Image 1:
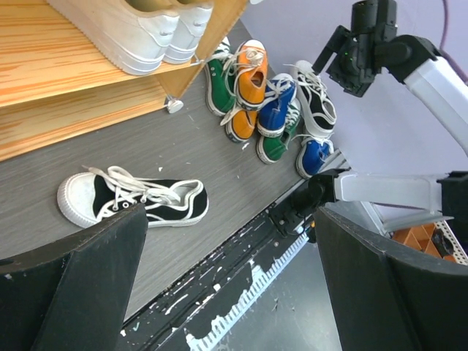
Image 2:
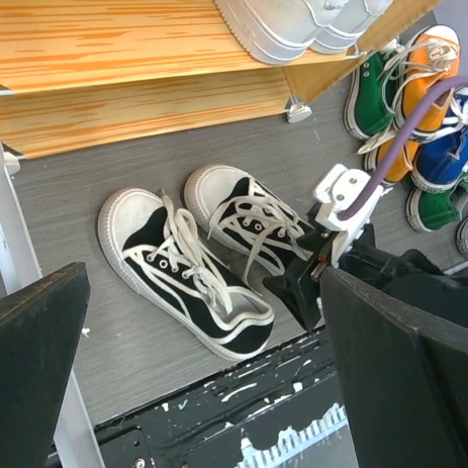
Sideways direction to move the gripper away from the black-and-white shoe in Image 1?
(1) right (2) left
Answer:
(1) right
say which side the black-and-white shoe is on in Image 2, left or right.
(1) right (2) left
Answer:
(2) left
